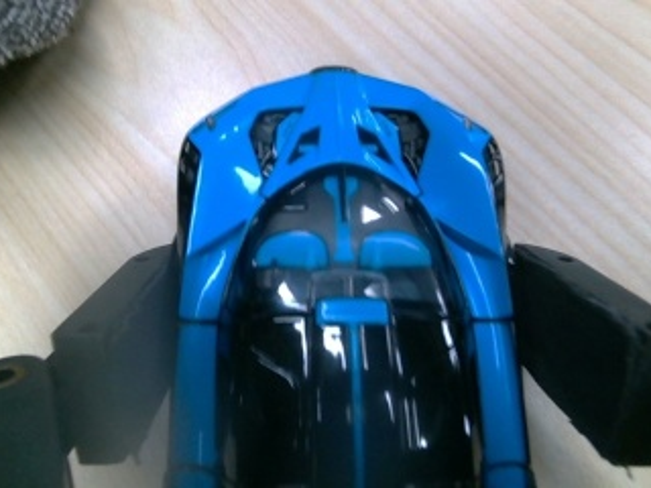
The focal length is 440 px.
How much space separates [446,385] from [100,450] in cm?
5.2

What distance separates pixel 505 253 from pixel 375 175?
27mm

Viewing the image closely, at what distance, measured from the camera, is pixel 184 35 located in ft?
0.418

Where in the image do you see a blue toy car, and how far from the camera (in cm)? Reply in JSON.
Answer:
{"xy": [340, 295], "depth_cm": 7.2}

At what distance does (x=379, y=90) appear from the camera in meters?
0.085

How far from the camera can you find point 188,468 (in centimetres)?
6.7

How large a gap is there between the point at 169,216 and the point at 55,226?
29 millimetres

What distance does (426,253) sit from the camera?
0.251ft

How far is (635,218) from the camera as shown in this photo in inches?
4.52

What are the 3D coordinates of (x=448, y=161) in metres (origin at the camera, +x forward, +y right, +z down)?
(0.081, 0.022, -0.015)

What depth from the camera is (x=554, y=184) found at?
117mm

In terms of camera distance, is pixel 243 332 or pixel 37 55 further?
pixel 37 55

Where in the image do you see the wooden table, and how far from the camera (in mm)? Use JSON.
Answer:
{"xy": [621, 131], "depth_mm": 122}

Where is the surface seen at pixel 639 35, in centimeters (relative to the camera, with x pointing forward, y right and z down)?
(13.1, 9.1, -6.1)

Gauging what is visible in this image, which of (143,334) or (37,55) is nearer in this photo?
(143,334)

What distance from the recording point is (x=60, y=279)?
4.15 inches

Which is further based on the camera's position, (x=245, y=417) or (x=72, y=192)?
(x=72, y=192)

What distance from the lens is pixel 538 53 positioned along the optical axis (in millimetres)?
129

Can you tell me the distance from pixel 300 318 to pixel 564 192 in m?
0.084
